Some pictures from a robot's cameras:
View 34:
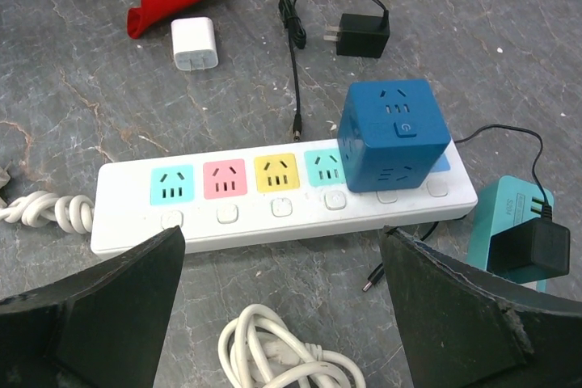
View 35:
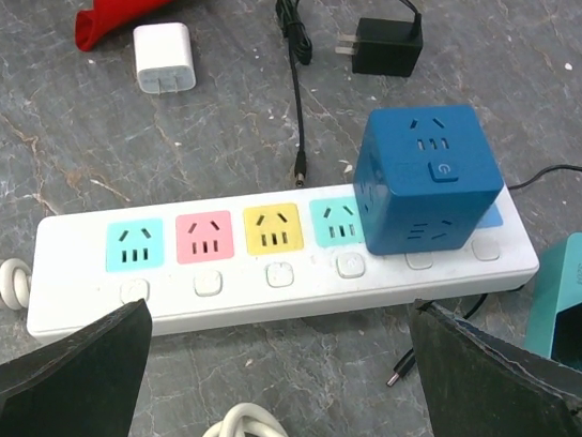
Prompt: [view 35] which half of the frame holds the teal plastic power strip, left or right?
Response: Right.

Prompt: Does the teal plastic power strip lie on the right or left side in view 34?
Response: Right.

